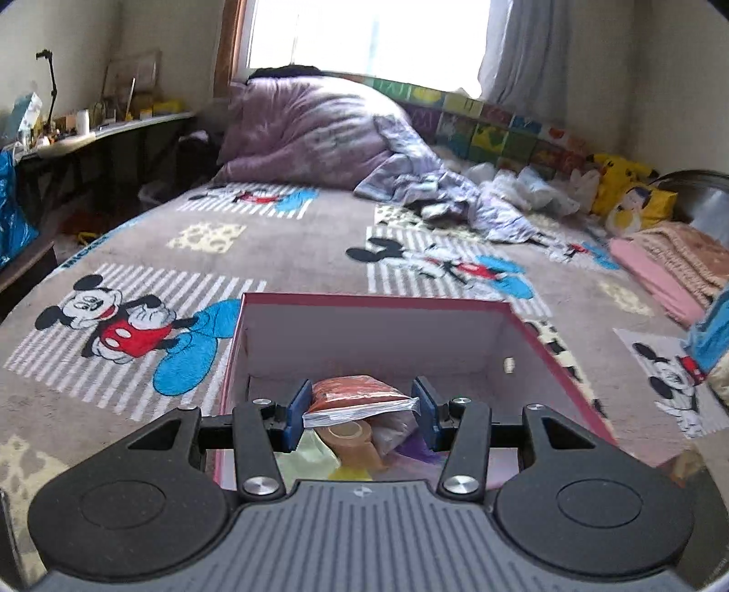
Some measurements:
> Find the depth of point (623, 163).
about 125.5 centimetres
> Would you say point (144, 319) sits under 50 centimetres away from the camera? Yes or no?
yes
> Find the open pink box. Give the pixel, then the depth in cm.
(377, 302), 31.7 centimetres
